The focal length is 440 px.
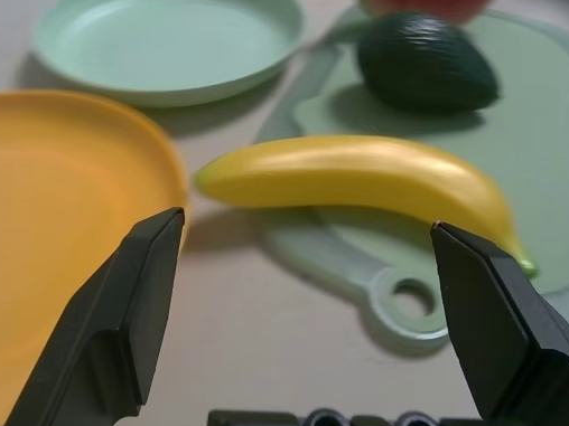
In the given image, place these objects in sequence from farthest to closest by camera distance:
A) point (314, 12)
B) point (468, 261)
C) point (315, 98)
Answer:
point (314, 12)
point (315, 98)
point (468, 261)

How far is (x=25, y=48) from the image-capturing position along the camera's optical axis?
1.057 feet

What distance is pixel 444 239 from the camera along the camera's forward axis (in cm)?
11.9

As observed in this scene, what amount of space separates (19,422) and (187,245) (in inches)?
5.76

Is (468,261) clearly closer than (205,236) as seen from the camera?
Yes

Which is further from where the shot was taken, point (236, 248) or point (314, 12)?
point (314, 12)

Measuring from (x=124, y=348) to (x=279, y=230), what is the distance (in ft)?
0.441

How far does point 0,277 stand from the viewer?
186mm

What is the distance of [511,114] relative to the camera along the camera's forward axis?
0.284 m

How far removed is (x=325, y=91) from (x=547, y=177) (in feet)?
0.468

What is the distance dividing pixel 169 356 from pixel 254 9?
0.293 meters

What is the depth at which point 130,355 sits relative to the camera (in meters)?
0.082

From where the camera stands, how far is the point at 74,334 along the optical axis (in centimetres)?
7.6

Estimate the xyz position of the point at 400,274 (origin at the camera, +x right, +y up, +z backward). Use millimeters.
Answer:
(50, -27, -192)

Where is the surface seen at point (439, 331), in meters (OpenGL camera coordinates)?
(0.062, -0.048, -0.179)

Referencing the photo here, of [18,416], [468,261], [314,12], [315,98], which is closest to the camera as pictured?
[18,416]

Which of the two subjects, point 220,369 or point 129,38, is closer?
point 220,369

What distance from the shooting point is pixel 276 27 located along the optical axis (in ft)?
1.125

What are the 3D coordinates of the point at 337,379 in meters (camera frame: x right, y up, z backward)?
(0.020, -0.064, -0.170)

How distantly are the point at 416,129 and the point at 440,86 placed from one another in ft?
0.095

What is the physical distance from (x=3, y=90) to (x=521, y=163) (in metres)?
0.326

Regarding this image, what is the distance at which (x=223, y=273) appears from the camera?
19.9 centimetres

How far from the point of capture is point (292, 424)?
61 mm
